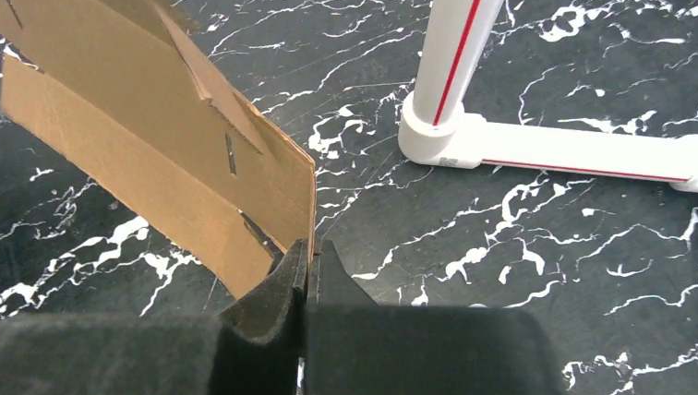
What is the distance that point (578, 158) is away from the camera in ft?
0.79

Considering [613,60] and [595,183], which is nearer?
[595,183]

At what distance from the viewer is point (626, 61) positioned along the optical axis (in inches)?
11.46

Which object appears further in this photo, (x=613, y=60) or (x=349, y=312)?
(x=613, y=60)

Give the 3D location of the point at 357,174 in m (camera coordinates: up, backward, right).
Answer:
(0.015, -0.263, 0.005)

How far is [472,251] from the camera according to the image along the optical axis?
0.801ft

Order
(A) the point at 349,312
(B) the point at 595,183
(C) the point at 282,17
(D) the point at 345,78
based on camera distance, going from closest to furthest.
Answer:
(A) the point at 349,312 < (B) the point at 595,183 < (D) the point at 345,78 < (C) the point at 282,17

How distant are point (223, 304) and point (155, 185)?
8.0cm

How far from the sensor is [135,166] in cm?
22.3

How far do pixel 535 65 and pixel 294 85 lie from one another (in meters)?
0.17

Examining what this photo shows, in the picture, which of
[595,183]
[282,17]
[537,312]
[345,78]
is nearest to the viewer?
[537,312]

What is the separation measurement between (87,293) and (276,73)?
0.634ft

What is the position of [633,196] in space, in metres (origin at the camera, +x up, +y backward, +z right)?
(0.001, -0.255, 0.178)

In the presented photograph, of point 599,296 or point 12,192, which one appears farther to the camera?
point 12,192

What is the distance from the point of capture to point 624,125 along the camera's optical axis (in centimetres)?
27.3

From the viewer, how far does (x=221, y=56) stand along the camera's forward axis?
30.0cm

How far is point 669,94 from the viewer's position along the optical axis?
11.05 inches

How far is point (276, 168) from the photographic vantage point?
15.0 centimetres

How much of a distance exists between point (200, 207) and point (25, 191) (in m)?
0.15

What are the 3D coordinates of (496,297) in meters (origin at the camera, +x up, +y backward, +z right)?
(-0.058, -0.234, 0.085)

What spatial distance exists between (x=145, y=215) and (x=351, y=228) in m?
0.13

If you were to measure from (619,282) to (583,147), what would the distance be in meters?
0.08

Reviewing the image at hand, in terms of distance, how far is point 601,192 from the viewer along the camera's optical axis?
256 mm
